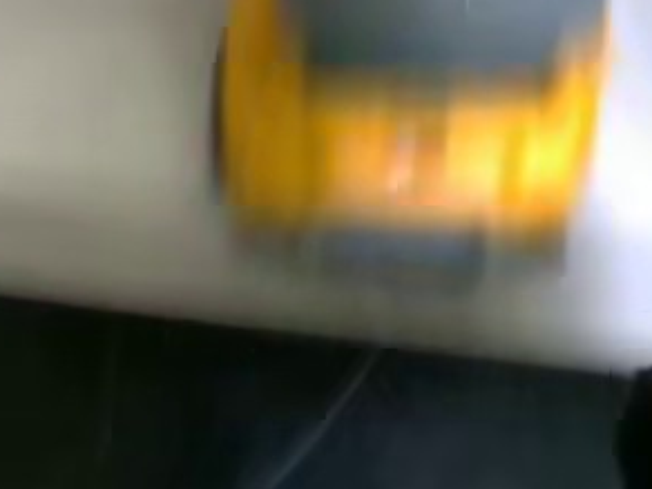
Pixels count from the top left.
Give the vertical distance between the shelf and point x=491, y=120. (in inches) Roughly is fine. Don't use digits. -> Two inches.
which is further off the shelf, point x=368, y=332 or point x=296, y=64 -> Point x=296, y=64.
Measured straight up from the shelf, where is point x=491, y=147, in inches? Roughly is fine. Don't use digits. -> Two inches.
